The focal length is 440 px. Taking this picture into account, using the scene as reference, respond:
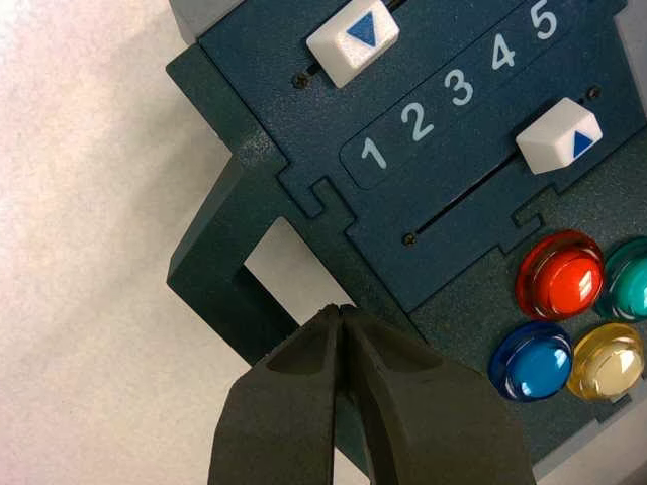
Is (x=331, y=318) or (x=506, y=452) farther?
(x=331, y=318)

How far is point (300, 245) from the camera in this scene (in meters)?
0.220

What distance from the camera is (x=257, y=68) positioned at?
10.9 cm

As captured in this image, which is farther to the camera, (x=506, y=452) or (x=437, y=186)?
(x=437, y=186)

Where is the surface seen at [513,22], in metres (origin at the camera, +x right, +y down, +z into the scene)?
(0.052, -0.061, 0.122)

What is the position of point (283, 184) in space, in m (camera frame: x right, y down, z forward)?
(-0.011, -0.016, 0.120)

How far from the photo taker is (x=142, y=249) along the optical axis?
0.668 feet

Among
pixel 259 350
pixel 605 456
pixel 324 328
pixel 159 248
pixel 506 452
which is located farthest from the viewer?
pixel 605 456

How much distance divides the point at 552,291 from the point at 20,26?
0.714ft

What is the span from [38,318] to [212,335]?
0.081 metres

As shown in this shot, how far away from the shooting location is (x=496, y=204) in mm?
140

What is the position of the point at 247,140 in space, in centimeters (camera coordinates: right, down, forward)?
(-2.0, -2.7, 11.5)

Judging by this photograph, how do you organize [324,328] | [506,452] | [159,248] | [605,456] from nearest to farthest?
[506,452] < [324,328] < [159,248] < [605,456]

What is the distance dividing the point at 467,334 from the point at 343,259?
0.056 m

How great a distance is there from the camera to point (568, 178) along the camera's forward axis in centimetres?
14.3

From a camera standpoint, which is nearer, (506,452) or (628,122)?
(506,452)

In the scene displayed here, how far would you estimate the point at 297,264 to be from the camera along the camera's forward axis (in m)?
0.223

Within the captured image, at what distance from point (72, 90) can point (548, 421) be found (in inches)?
9.31

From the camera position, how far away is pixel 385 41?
0.101 m

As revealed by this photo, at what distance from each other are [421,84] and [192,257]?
7.9 centimetres

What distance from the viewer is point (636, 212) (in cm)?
15.5

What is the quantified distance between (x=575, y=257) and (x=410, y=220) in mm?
58

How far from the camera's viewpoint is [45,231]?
19.0cm
